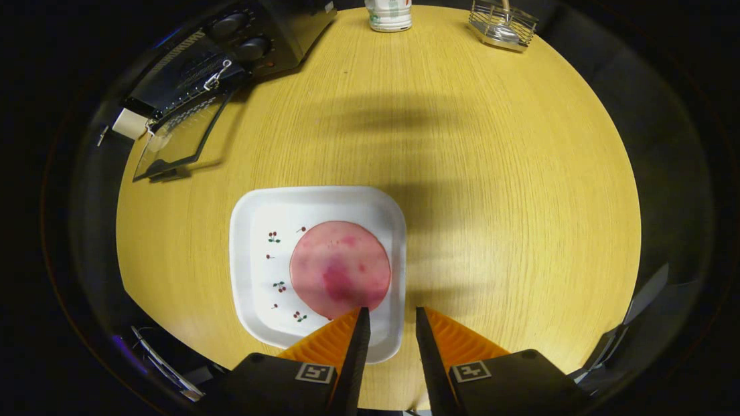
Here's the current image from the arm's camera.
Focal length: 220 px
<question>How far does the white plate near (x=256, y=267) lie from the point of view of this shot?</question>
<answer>18.8 cm</answer>
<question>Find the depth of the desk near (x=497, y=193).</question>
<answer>16.0 cm</answer>
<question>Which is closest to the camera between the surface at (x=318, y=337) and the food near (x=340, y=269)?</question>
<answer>the surface at (x=318, y=337)</answer>
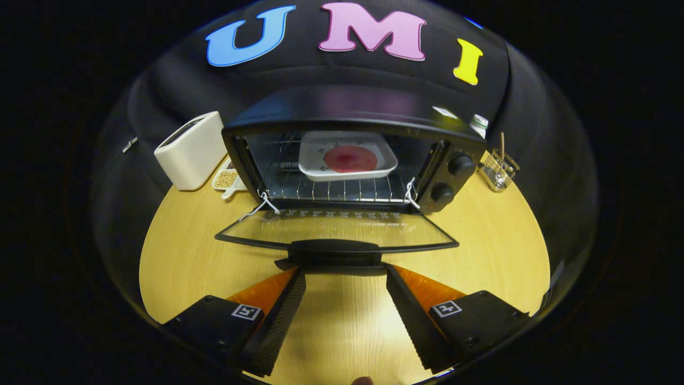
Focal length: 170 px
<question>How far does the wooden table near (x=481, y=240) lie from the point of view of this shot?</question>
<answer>26.0 cm</answer>
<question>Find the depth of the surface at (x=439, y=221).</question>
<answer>29.6 cm</answer>
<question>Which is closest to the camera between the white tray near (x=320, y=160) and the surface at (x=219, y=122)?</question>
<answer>the white tray near (x=320, y=160)</answer>
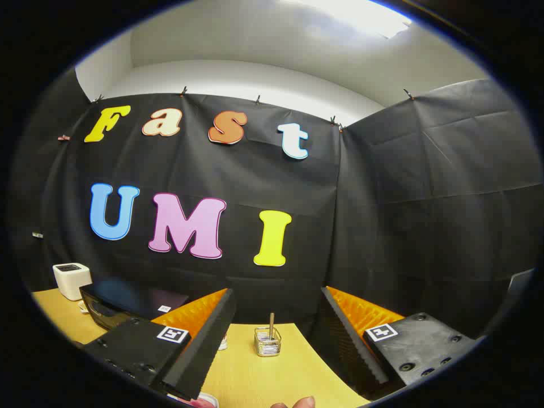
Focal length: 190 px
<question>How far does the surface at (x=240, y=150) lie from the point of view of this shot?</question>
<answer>94.9 cm</answer>
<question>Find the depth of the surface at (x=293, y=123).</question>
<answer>107.7 cm</answer>
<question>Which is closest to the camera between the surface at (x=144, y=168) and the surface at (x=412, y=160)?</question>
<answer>the surface at (x=412, y=160)</answer>
